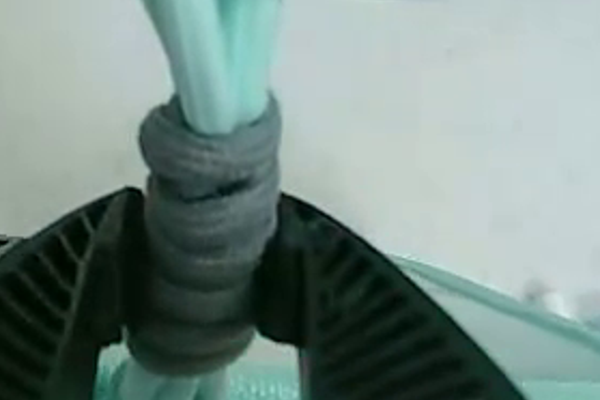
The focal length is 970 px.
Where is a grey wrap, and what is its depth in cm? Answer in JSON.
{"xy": [216, 183], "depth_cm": 12.1}
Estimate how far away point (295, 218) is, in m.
0.129
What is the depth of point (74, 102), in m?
0.389
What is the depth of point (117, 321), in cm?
12.2
